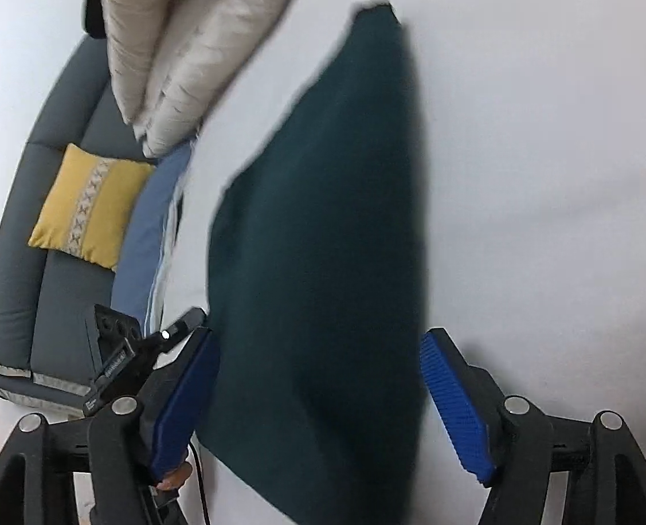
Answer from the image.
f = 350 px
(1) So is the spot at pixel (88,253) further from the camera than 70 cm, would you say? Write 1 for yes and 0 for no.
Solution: 1
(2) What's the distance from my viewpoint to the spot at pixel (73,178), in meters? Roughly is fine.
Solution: about 0.99 m
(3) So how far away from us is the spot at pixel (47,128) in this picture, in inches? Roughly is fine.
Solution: about 42 in
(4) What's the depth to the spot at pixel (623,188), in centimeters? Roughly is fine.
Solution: about 7 cm
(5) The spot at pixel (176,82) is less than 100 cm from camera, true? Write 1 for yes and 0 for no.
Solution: 1
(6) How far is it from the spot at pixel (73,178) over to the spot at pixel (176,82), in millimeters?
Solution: about 734 mm
